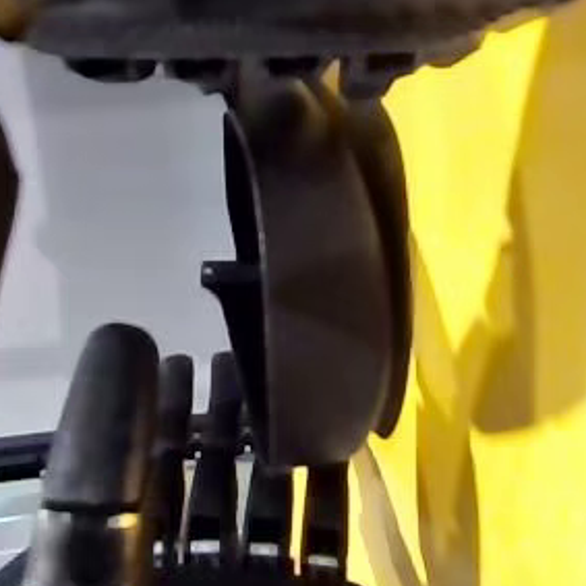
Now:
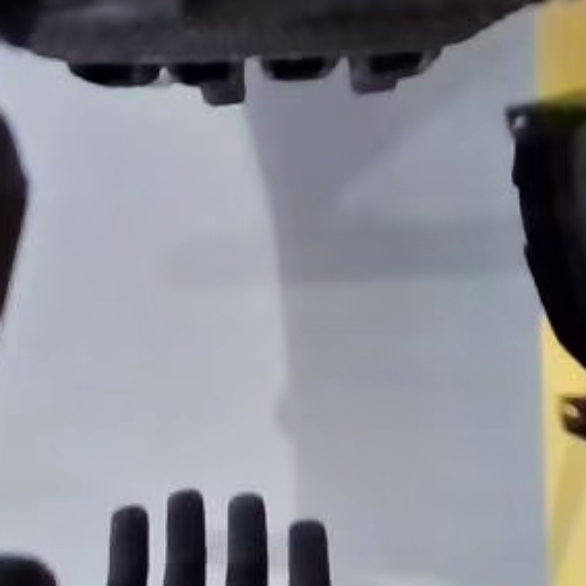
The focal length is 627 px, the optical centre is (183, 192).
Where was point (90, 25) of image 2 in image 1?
on the gripper
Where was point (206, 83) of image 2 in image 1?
on the gripper
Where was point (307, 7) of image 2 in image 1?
on the gripper
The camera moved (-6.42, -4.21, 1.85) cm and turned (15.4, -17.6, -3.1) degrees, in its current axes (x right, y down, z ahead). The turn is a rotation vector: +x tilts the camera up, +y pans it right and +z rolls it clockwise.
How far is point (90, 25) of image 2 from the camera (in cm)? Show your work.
In image 1: it moves with the camera, so can't triangulate
Depth ≈ 6.7 cm
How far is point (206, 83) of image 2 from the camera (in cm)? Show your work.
In image 1: it moves with the camera, so can't triangulate
Depth ≈ 11.7 cm
